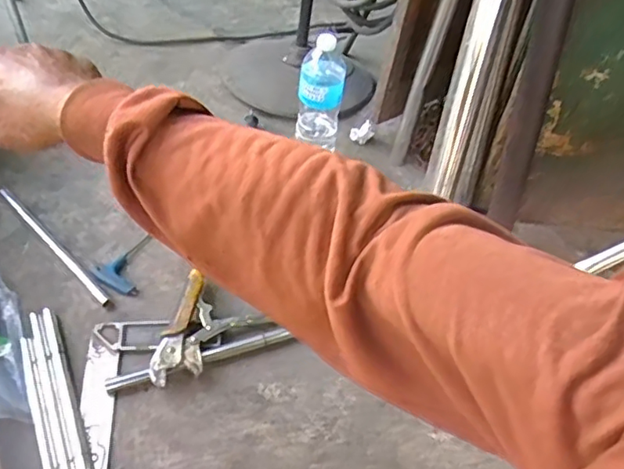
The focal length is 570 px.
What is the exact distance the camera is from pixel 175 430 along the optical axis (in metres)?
0.77

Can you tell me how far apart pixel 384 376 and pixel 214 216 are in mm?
147

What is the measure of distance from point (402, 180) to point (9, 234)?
727 millimetres

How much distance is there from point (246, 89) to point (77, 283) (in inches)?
21.05

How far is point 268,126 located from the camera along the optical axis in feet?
3.82

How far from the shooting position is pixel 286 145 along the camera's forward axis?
0.35m

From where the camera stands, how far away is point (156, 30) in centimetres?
136.4

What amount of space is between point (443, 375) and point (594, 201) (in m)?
0.92

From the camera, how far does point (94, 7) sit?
4.549 ft

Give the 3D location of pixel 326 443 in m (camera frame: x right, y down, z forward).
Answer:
(0.019, 0.287, 0.786)

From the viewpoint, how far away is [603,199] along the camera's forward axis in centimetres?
109.2

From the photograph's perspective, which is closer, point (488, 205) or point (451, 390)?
point (451, 390)

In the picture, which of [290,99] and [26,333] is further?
[290,99]

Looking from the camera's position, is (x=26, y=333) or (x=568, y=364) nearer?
(x=568, y=364)

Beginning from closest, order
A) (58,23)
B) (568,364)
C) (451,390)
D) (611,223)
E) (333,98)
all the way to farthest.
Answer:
(568,364) < (451,390) < (333,98) < (611,223) < (58,23)

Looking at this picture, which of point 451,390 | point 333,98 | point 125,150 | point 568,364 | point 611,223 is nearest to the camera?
point 568,364

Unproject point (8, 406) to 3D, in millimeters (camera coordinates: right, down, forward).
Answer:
(-392, 222, 733)

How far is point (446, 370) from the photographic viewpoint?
0.31m

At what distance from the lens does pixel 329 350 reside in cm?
38.2

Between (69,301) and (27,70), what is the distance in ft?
1.84

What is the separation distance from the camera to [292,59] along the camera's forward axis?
1226 millimetres

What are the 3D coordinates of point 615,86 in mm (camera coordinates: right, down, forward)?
(487, -237, 920)

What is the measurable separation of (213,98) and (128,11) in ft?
1.27
